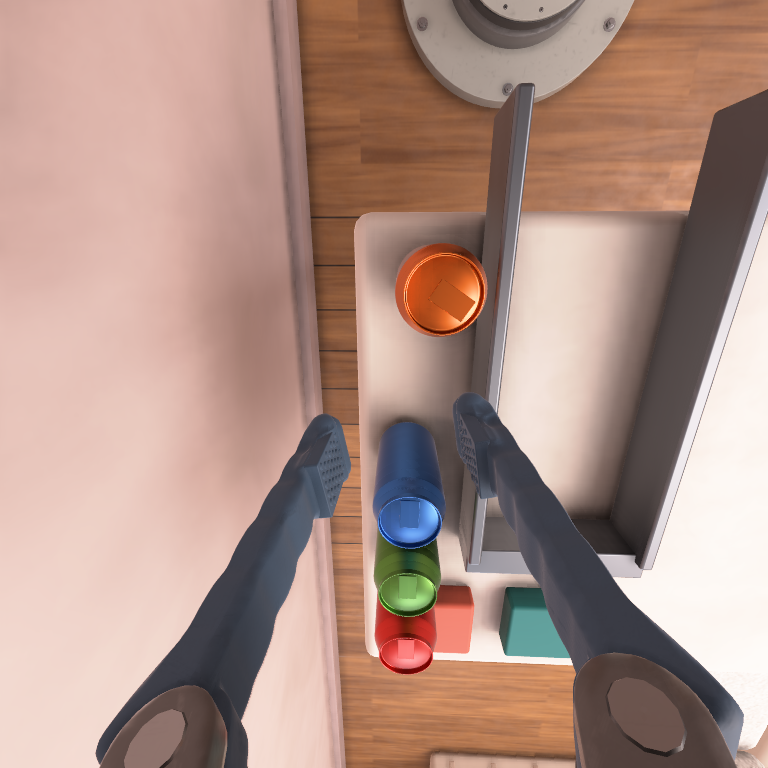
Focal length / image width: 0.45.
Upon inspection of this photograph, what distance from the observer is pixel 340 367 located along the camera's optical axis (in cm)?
119.6

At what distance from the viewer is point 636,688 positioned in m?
0.06

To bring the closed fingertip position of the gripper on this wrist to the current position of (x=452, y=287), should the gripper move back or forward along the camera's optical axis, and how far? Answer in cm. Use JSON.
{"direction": "forward", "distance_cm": 3.4}

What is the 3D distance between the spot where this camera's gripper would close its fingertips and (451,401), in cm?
19.4

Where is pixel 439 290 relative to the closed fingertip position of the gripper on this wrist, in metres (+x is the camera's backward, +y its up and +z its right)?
(-0.035, 0.078, 0.024)

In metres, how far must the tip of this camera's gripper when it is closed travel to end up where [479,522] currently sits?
0.20

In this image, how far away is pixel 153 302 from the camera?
436 millimetres

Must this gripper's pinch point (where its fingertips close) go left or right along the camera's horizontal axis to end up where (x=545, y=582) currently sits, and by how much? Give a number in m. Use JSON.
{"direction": "right", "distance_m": 0.032}

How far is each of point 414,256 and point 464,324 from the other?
0.05 m

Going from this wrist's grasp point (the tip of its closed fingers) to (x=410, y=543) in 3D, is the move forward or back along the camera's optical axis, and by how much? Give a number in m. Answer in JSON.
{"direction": "forward", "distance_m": 0.100}

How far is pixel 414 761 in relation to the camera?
192.7 centimetres

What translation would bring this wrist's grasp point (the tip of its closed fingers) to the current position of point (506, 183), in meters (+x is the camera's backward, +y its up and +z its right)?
(-0.068, 0.157, 0.073)

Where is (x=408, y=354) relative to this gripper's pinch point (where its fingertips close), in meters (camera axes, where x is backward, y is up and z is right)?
(-0.170, 0.052, 0.015)

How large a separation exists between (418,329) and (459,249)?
0.05 meters

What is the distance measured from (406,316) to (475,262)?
5.0 centimetres

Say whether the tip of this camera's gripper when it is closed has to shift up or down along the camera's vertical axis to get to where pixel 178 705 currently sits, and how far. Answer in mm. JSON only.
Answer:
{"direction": "down", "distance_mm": 32}

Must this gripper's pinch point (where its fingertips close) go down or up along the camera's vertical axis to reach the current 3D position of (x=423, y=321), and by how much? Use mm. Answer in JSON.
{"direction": "up", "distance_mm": 62}

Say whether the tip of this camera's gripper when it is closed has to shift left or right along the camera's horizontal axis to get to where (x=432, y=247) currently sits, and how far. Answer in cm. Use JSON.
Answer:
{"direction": "right", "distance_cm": 2.0}

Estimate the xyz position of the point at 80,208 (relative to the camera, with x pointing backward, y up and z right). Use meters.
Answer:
(-0.335, 0.159, -0.276)

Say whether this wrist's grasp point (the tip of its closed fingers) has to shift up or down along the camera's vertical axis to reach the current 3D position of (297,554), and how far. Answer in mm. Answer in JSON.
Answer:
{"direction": "down", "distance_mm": 32}
